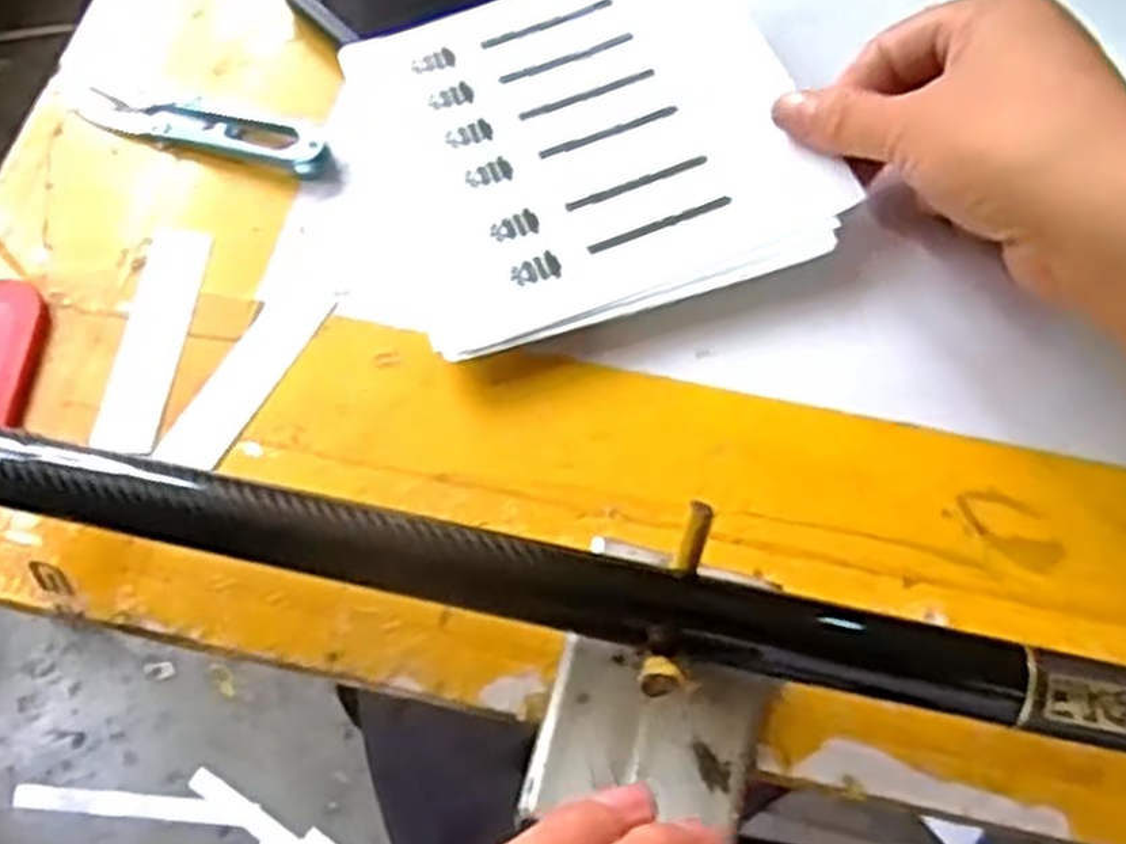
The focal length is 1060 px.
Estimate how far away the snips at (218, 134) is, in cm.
39.0
